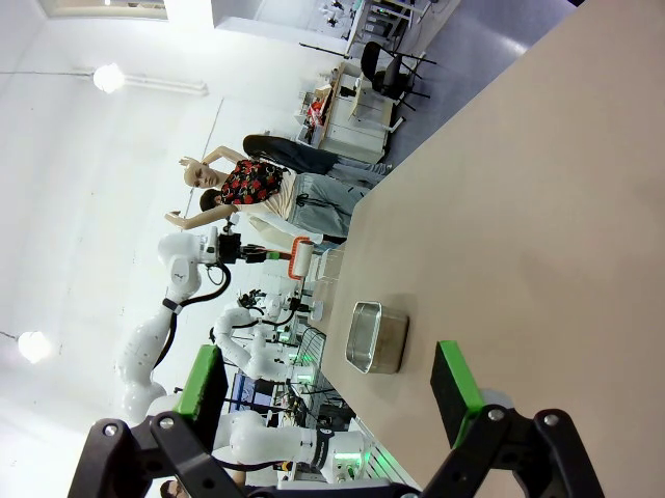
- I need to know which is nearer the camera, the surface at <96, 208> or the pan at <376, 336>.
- the pan at <376, 336>
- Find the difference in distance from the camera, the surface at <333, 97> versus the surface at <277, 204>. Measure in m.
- about 1.73 m
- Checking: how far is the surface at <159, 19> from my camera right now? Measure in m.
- about 2.98 m
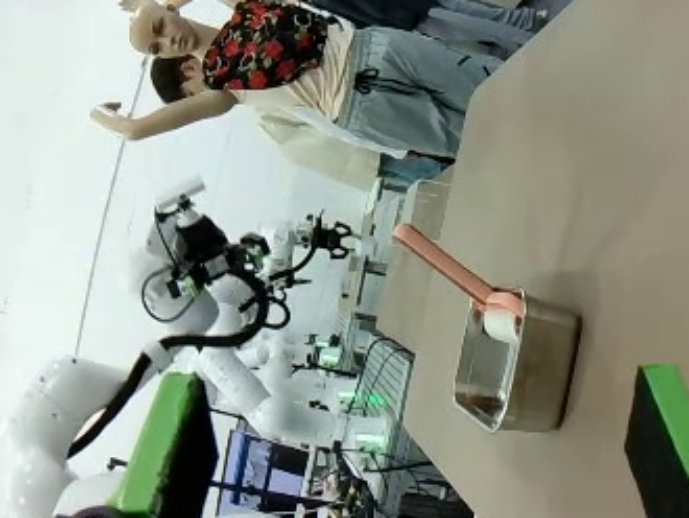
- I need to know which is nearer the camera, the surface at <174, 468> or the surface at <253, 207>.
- the surface at <174, 468>
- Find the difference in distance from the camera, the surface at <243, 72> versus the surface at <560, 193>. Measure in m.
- about 1.26 m
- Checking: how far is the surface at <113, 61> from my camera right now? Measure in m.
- about 4.21 m
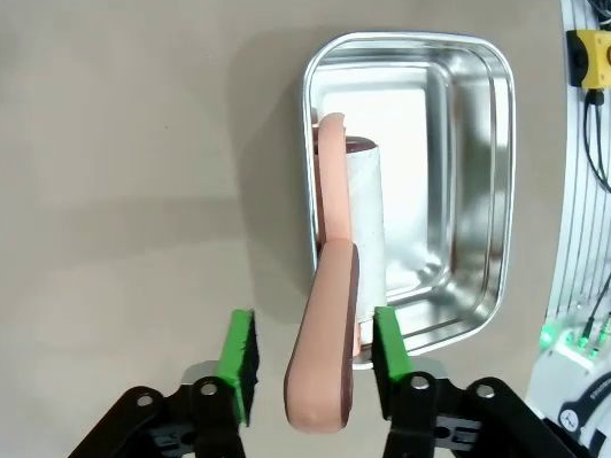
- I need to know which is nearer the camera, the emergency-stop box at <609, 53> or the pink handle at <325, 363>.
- the pink handle
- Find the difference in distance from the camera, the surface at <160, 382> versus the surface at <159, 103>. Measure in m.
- about 0.05 m
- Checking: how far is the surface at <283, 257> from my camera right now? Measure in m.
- about 0.26 m
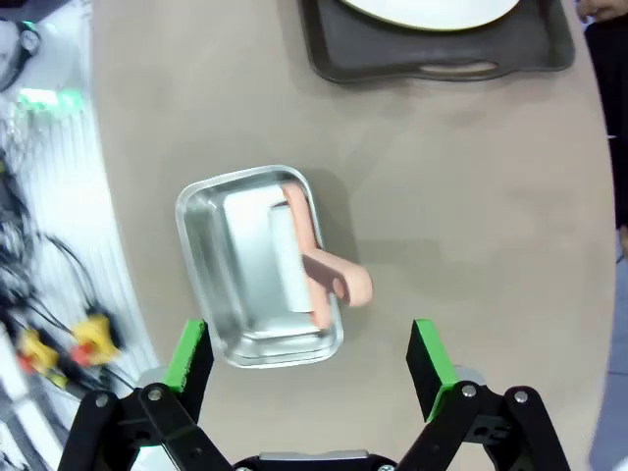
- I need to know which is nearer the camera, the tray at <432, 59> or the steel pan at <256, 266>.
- the tray
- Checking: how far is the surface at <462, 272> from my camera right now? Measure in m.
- about 0.35 m
